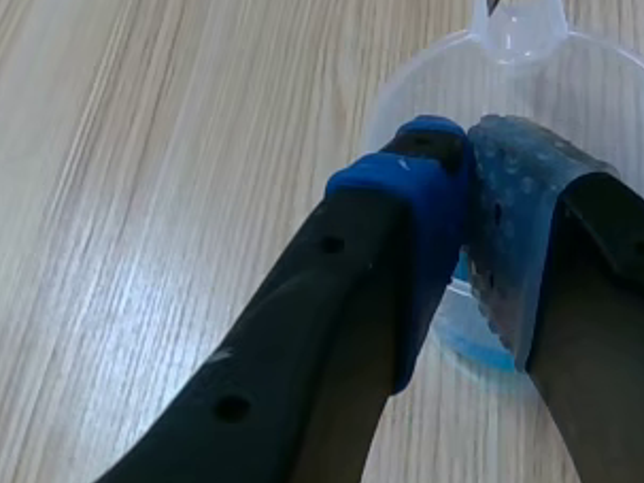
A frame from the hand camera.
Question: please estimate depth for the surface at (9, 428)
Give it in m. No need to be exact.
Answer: 0.32m

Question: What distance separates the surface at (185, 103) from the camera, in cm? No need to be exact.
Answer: 38cm

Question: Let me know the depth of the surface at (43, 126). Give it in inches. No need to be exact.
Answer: 15in

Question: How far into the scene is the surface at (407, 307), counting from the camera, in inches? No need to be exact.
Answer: 4in

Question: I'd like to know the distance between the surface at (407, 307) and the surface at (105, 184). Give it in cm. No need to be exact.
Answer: 27cm

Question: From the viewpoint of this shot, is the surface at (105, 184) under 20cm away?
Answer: No

